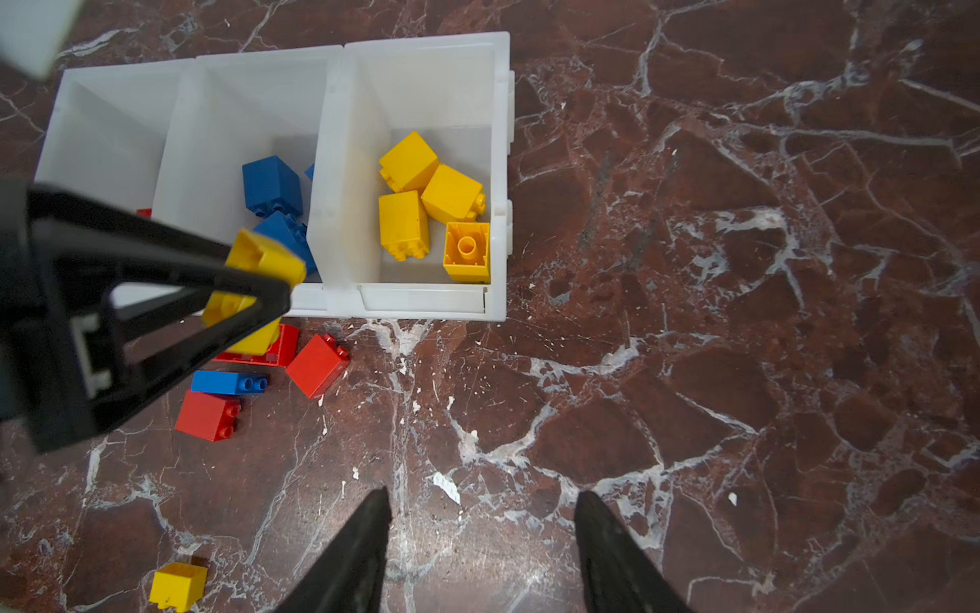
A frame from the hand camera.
Prompt: If someone looks at this photo as it is, which side, left or right, should they search for the yellow brick at (178,580)?
1: right
2: left
Response: 2: left

Prompt: Suppose two grippers wait at opposite side edges of the image. Which one, right or left, has the shorter reach to the yellow brick at (178,580)?
1: right
2: left
Response: 2: left

Prompt: Would the blue lego at (270,180) be cut away before the middle if you cropped the photo bit by bit from its right side?
1: no
2: yes
Response: 1: no

